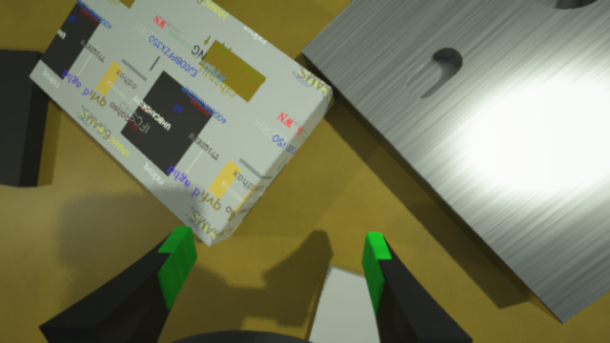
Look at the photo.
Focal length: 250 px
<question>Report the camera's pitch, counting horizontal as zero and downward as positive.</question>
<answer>80°</answer>
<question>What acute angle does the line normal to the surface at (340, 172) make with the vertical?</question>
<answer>0°</answer>
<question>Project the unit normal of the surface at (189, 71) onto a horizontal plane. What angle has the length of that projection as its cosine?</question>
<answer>90°</answer>
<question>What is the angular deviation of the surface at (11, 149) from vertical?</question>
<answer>90°</answer>
